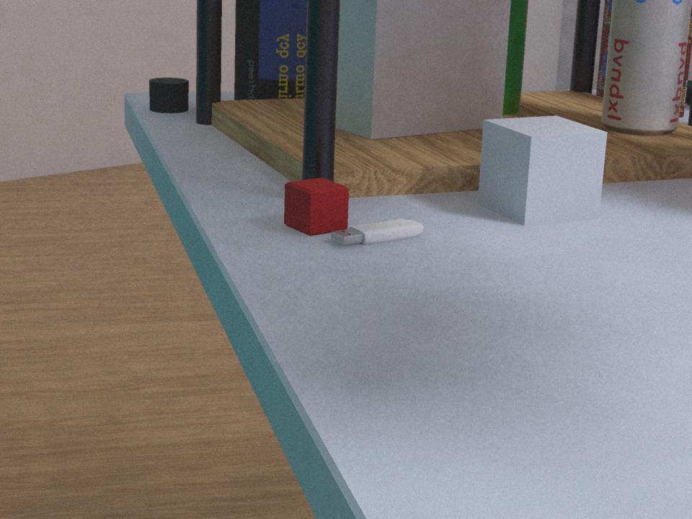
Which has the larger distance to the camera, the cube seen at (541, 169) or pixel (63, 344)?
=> Pixel (63, 344)
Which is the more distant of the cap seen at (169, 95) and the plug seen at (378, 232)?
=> The cap
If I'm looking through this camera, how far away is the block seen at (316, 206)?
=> 687 mm
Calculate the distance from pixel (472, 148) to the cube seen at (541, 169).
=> 128 mm
